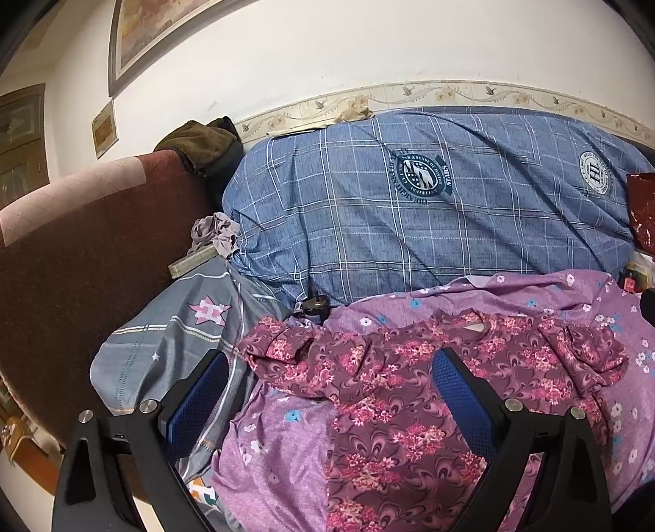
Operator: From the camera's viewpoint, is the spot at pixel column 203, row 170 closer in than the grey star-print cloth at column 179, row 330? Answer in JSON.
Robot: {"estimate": false}
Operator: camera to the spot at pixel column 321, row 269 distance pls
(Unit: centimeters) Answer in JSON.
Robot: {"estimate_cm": 59.5}
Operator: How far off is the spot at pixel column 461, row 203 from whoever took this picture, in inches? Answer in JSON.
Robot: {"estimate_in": 20.4}
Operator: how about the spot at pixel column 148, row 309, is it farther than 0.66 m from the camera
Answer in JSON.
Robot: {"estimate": false}
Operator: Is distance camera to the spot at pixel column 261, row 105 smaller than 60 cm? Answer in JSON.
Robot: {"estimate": false}
